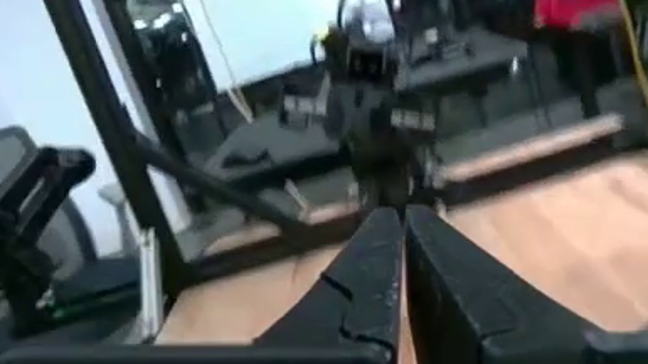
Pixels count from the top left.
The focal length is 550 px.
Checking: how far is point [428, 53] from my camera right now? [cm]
126.1 cm
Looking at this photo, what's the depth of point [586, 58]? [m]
2.615 m
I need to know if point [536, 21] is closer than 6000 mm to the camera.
yes
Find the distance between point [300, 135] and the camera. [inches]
52.0 in
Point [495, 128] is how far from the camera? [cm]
363.1 cm
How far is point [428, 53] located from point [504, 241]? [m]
0.698 m
